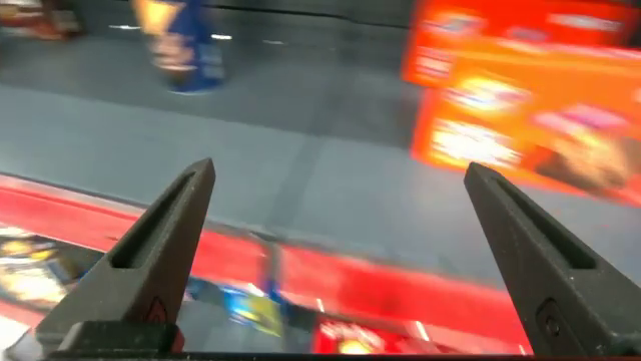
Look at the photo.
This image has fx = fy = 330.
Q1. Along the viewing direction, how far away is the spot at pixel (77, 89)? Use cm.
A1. 37.2 centimeters

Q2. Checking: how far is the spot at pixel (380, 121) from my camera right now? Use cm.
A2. 32.4 centimeters

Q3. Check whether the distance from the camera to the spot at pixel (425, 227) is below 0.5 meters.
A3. yes

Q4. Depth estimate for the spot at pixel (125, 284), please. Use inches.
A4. 2.8 inches

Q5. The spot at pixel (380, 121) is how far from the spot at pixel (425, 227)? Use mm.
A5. 130 millimeters

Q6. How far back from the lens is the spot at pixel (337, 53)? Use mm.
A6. 427 millimeters

